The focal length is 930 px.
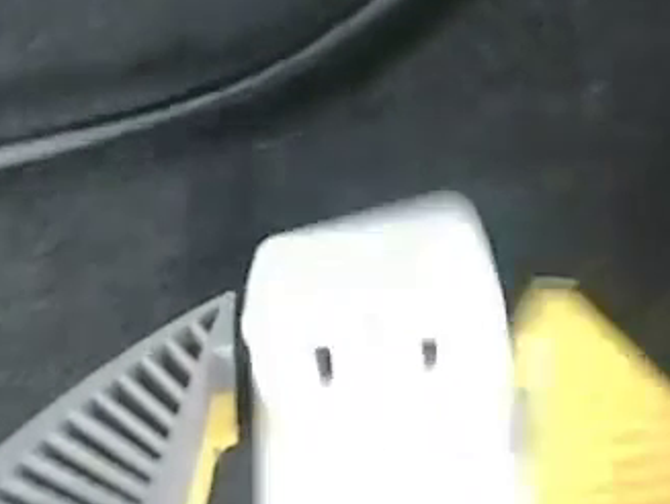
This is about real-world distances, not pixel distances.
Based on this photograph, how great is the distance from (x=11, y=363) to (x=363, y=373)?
0.165 feet

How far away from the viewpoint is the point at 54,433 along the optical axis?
0.318 feet

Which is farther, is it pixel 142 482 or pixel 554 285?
pixel 554 285

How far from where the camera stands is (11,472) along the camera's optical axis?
0.09 meters

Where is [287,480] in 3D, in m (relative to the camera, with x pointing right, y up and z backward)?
(-0.006, -0.027, -0.112)

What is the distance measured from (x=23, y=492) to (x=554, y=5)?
0.257ft

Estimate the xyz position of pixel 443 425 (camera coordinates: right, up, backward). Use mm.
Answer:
(12, -20, -109)

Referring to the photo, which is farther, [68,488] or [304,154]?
[304,154]

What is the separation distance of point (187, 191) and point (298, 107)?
0.70 inches

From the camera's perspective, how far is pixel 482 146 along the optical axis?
0.12 meters

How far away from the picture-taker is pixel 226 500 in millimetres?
133

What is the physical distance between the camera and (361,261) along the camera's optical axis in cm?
10.9

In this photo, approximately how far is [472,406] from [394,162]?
31mm

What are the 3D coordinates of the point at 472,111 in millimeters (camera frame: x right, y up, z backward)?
(17, 17, -114)

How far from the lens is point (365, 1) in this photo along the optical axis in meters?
0.11

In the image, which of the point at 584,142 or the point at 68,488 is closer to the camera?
the point at 68,488

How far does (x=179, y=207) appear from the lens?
0.386 feet

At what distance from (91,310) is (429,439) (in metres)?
0.05

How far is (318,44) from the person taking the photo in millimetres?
110

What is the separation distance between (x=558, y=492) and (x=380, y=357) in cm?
2.5

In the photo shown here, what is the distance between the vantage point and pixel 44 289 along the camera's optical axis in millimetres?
122
